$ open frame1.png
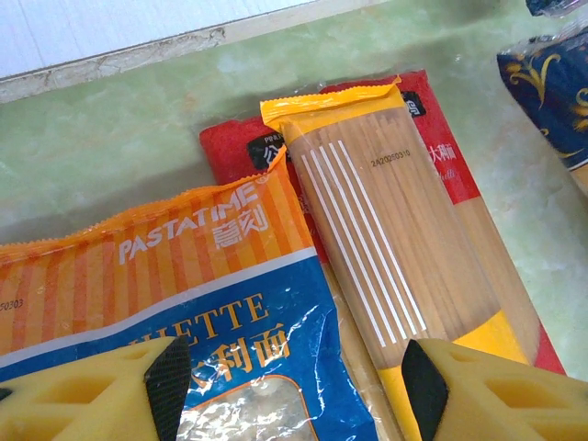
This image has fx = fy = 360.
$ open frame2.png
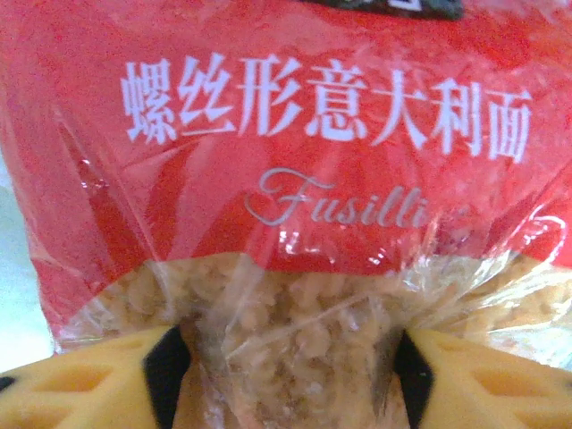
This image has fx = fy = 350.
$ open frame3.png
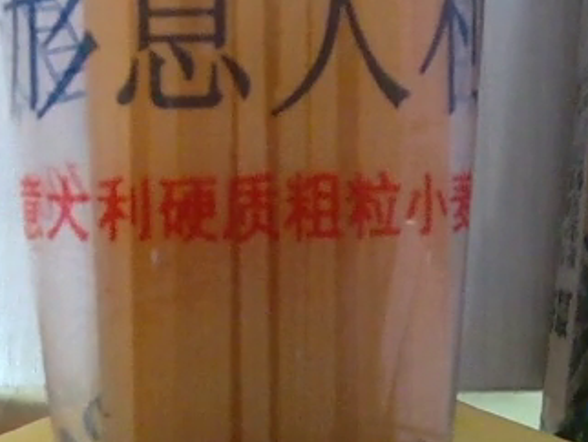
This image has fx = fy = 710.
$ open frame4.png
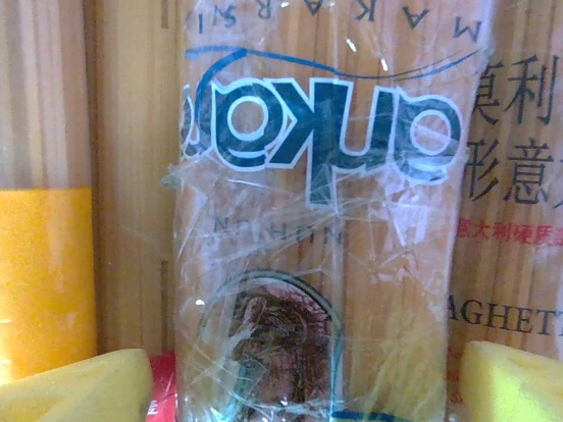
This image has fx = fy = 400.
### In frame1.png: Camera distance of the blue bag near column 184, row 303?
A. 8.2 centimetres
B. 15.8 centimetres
B. 15.8 centimetres

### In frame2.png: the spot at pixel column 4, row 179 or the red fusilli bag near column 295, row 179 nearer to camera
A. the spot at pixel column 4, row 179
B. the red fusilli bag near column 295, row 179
B. the red fusilli bag near column 295, row 179

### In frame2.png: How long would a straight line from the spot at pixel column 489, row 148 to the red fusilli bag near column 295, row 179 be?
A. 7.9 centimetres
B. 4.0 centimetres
B. 4.0 centimetres

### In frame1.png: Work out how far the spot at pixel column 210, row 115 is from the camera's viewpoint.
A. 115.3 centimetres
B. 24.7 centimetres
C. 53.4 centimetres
B. 24.7 centimetres

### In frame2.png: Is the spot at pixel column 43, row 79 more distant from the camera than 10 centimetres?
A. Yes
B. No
B. No

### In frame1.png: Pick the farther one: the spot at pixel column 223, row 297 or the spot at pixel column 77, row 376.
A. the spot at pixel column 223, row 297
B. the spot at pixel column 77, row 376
A. the spot at pixel column 223, row 297

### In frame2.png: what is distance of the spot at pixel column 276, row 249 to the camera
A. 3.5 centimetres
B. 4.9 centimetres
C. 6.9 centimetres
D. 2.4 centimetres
C. 6.9 centimetres

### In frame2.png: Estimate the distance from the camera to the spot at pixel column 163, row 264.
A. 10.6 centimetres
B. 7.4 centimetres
B. 7.4 centimetres

